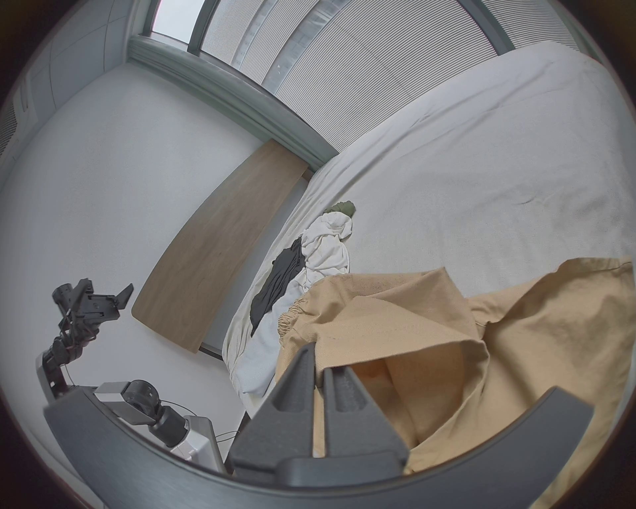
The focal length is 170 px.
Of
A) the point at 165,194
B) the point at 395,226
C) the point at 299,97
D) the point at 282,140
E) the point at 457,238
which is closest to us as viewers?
the point at 457,238

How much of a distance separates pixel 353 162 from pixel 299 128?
0.64 meters

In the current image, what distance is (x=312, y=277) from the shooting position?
405 millimetres

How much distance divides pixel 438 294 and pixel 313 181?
3.734 ft

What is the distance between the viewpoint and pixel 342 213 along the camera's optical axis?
18.20 inches

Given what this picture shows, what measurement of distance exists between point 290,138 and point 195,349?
4.869 ft

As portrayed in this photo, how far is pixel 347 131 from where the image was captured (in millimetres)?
1074

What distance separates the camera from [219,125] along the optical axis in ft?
3.41

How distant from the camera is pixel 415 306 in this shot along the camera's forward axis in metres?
0.15

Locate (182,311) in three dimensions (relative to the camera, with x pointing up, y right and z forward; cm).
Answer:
(-27.4, -66.2, 68.6)

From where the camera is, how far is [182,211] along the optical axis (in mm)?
824

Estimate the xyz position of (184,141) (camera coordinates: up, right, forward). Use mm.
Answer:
(786, -926, 866)

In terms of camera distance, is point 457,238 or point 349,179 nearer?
point 457,238

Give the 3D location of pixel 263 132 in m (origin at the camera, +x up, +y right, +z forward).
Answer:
(0.977, -0.431, 1.158)

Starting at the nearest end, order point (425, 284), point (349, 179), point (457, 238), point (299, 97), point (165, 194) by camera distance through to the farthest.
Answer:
point (425, 284), point (457, 238), point (349, 179), point (165, 194), point (299, 97)

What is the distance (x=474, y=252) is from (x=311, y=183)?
3.862ft

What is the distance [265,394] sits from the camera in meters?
0.31

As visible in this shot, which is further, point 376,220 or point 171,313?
point 171,313

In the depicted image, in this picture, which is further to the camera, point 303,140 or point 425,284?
point 303,140

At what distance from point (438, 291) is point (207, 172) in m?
1.29

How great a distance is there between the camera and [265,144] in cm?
116.1

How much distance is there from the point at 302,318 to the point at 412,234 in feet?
0.73

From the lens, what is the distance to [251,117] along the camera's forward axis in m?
1.04
